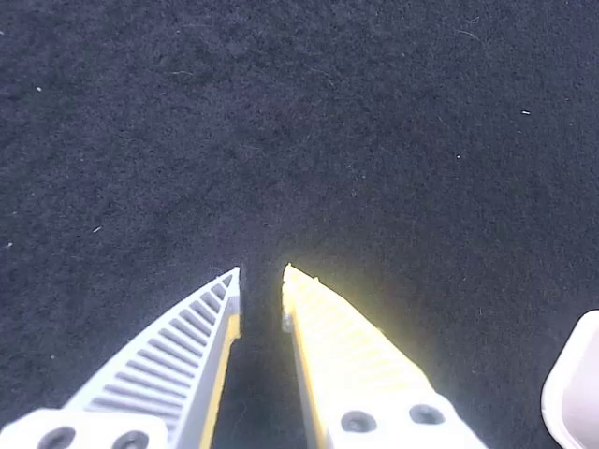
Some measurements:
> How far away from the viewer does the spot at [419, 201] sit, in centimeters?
The spot at [419, 201] has a depth from the camera of 19.7 centimeters.
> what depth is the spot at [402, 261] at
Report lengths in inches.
Relative to the camera, the spot at [402, 261] sits at a depth of 7.4 inches.
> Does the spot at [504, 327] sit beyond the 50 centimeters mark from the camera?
no
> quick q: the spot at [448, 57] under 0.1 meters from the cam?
no
